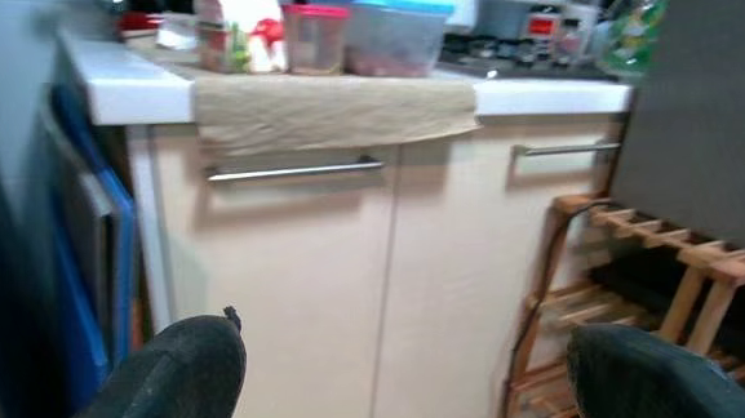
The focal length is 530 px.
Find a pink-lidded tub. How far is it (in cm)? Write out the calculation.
Position in the image: (316, 38)
Edge pixels: (285, 39), (344, 39)
Size in pixels = 344 - 285 = 59 px
Physical size: about 6.6 cm
Depth = focal length * physical size / size in pixels = 530 * 6.6 / 59 = 59.3 cm
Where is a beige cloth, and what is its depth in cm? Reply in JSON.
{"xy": [336, 107], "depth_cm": 55.5}
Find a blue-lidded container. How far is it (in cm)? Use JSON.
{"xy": [398, 35], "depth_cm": 59.9}
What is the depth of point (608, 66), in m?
0.874
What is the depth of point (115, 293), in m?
0.445
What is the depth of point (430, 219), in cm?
72.5
